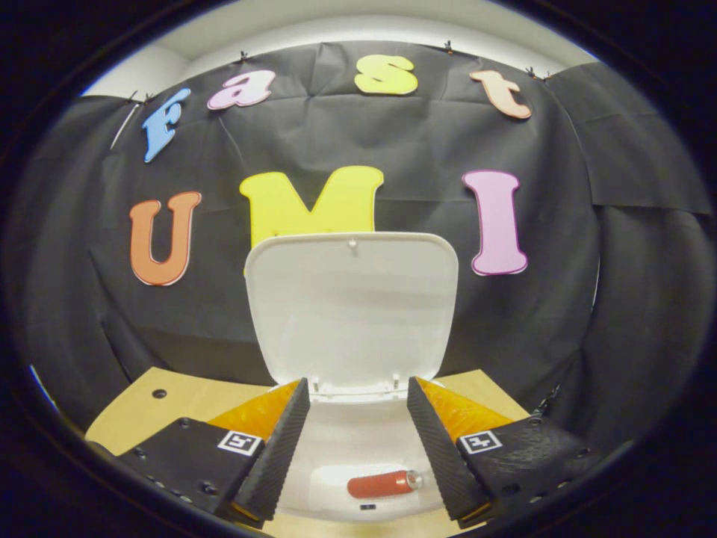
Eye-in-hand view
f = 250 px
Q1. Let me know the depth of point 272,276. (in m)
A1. 0.189 m

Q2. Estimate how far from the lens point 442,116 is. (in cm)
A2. 50.2 cm

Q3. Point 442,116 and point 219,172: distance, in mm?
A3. 619 mm

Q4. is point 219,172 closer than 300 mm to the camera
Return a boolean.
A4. false

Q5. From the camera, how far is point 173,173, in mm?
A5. 483 mm

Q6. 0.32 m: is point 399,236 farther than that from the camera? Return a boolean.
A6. false

